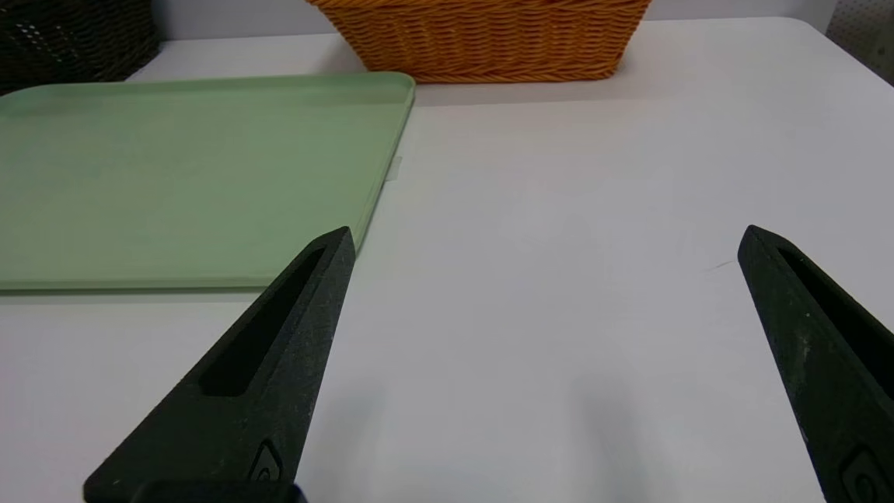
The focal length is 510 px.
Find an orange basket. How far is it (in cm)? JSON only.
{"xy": [440, 30], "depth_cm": 40.9}
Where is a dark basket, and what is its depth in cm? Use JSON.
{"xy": [78, 26], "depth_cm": 44.7}
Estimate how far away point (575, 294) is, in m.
0.256
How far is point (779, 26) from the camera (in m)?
0.529
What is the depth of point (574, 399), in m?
0.211
